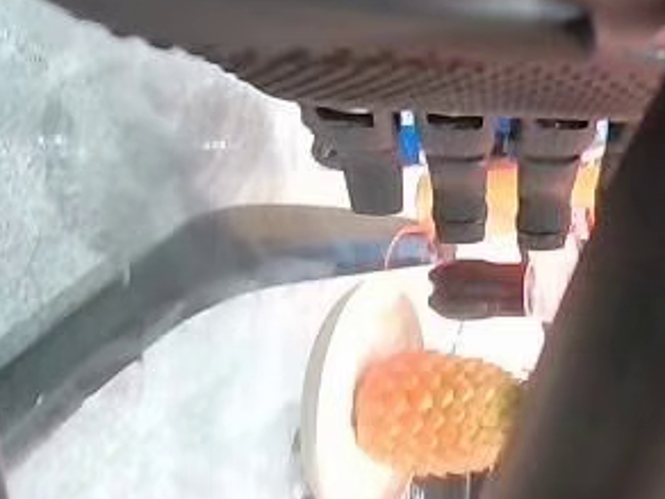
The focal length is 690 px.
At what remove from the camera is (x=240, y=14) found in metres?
0.067

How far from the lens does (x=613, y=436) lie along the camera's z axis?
0.064 meters

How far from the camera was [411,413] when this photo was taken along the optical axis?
1.562 ft

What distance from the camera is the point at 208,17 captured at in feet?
0.225

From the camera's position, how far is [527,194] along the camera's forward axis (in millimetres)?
155

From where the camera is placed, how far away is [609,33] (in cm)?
6.1
